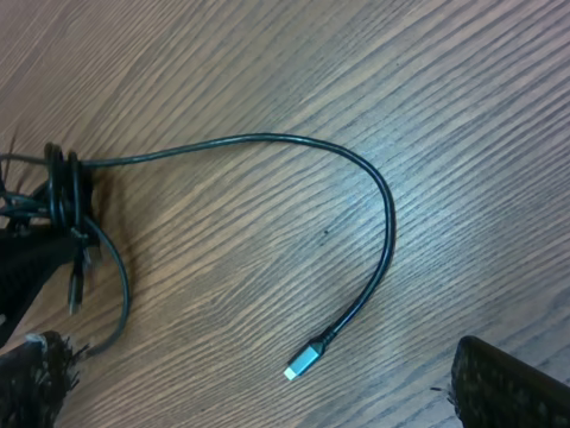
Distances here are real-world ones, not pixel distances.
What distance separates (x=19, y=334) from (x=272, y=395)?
0.239 m

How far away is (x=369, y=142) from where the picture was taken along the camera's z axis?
0.228 meters

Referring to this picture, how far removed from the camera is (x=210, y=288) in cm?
26.0

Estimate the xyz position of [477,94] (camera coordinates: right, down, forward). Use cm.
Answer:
(10.3, -6.4, 21.0)

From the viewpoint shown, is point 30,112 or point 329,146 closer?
point 329,146

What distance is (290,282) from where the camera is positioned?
0.240 meters

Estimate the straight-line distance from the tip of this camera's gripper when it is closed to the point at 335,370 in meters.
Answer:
0.148

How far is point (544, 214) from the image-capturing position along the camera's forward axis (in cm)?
19.6

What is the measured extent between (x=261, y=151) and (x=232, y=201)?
0.039m

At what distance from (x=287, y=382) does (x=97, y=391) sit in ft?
0.520

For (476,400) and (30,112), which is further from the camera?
(30,112)

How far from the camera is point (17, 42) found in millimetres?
354

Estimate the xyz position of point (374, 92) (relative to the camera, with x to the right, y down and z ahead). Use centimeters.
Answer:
(5.3, -7.2, 23.0)

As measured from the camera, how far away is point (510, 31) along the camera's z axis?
20.6 cm

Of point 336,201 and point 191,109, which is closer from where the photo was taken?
point 336,201

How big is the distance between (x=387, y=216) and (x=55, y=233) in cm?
21.2

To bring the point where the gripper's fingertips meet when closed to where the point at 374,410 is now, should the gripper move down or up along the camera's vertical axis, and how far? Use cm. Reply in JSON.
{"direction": "down", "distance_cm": 7.6}

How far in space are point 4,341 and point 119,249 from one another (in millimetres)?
97

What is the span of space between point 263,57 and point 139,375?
24.2 cm

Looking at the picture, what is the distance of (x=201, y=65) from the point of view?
0.275 metres

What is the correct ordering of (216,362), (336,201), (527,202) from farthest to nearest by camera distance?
(216,362), (336,201), (527,202)

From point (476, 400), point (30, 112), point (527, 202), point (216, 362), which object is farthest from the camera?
point (30, 112)

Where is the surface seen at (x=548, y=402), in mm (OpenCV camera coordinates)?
(45, 32, 67)

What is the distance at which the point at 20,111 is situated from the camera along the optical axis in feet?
1.133

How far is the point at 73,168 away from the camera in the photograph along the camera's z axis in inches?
10.49

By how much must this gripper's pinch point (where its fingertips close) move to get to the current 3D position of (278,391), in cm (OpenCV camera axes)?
(0.0, 7.5, 14.3)

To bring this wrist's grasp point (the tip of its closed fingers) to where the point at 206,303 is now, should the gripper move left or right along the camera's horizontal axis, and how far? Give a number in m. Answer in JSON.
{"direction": "left", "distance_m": 0.049}
